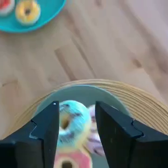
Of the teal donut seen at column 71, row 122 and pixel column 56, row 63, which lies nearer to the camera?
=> The teal donut seen at column 71, row 122.
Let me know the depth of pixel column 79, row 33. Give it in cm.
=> 29.9 cm.
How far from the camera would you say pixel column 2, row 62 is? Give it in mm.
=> 281 mm.
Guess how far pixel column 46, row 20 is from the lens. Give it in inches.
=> 10.8 in.
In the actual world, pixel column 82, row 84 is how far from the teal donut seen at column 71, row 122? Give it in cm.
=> 8.3 cm.
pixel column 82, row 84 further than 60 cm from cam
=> No.
